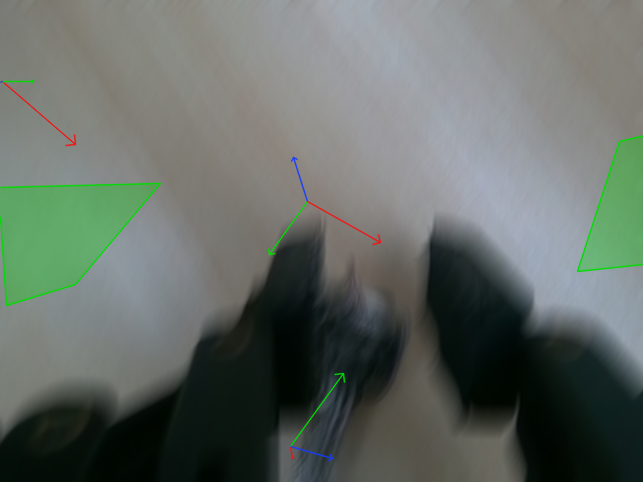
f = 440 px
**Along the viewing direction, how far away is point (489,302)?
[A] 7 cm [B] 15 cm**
A

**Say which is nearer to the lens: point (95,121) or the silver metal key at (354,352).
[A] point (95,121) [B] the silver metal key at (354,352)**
B

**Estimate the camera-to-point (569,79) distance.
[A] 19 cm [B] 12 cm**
B

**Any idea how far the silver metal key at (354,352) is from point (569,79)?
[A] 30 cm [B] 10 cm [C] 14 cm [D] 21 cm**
B

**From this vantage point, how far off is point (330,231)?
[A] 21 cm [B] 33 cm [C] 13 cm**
C

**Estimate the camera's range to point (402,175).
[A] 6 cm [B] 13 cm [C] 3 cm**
B

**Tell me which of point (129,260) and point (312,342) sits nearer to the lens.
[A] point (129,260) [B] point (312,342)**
B

